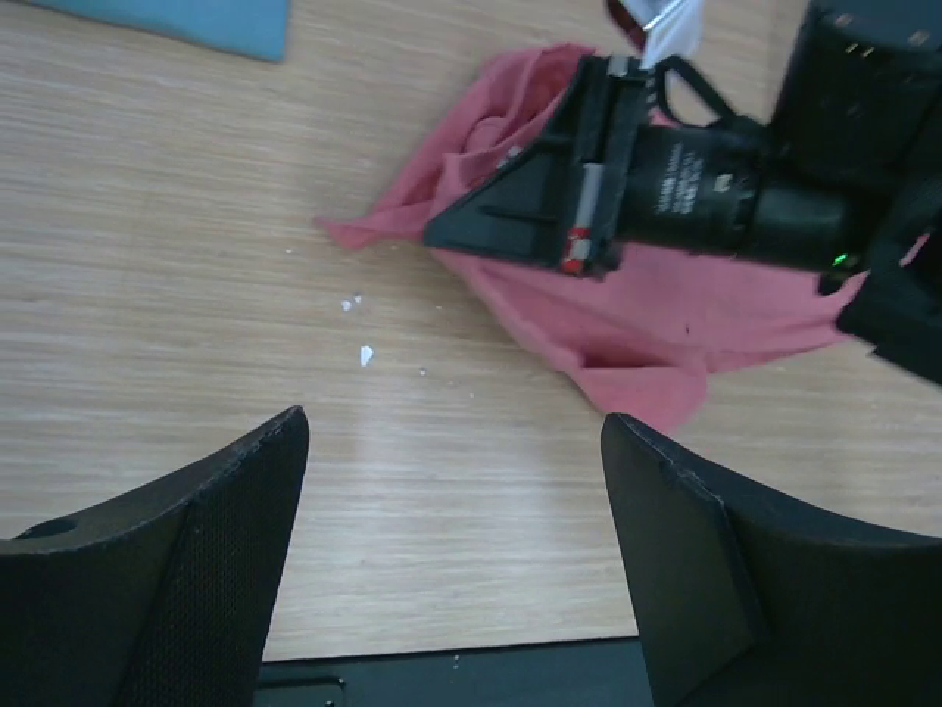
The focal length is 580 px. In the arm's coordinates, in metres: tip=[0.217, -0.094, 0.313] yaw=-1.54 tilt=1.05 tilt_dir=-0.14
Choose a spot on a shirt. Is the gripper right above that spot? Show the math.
Shirt: pixel (663, 317)
Spot straight below the gripper: (349, 439)
Error right in the image ~ 0.245 m
Error up in the image ~ 0.099 m
Image right, in the arm's axes = (cos(yaw), sin(yaw)) = (cos(-1.54), sin(-1.54)) = (0.031, -1.000)
Image up, in the arm's axes = (-sin(yaw), cos(yaw)) = (1.000, 0.031)
Move = error right * image right + error up * image up = 0.245 * (0.031, -1.000) + 0.099 * (1.000, 0.031) = (0.107, -0.242) m
Target = tip + move = (0.217, -0.094) + (0.107, -0.242) = (0.324, -0.336) m
Distance to move = sqrt(0.107**2 + (-0.242)**2) = 0.265 m
Lined up (within 0.02 m)? 0.265 >= 0.02, so no
